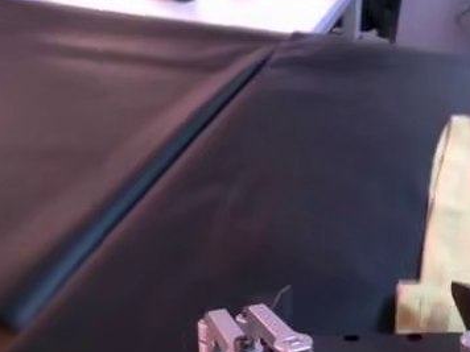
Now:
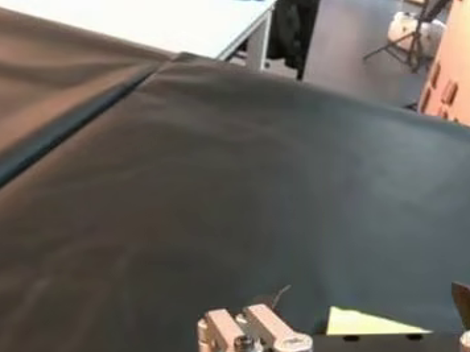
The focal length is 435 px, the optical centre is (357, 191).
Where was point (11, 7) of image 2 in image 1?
[168, 15]
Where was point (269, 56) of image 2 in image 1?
[362, 28]
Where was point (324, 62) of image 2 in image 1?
[415, 27]
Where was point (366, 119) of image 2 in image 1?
[453, 69]
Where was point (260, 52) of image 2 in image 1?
[354, 25]
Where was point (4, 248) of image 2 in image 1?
[206, 176]
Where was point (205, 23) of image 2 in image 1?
[308, 5]
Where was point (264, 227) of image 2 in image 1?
[374, 157]
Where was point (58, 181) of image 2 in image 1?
[228, 134]
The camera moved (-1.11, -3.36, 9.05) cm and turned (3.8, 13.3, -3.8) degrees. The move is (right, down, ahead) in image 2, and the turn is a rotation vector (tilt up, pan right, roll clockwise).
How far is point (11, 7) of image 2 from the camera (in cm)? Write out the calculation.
In image 1: (168, 15)
Lens distortion: small
Corrected for the turn = (168, 15) rotated by (-3.8, -13.3, 3.8) degrees = (53, 9)
Disparity in x = 53 - 11 = 42 px
Pixels from centre = 53 - 357 = -304 px
Depth = (focal length × move right - pixels from centre × move ahead) / disparity = (435 × (-1.11) - (-304) × 9.05) / 42 = (-482.85 - (-2751.2)) / 42 = 2268.35 / 42 = 54.0 cm
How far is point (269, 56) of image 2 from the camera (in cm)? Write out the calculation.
In image 1: (362, 28)
Lens distortion: small
Corrected for the turn = (362, 28) rotated by (-3.8, -13.3, 3.8) degrees = (271, 54)
Disparity in x = 271 - 269 = 2 px, too small to triangulate
Depth by eye ≈ 174.4 cm
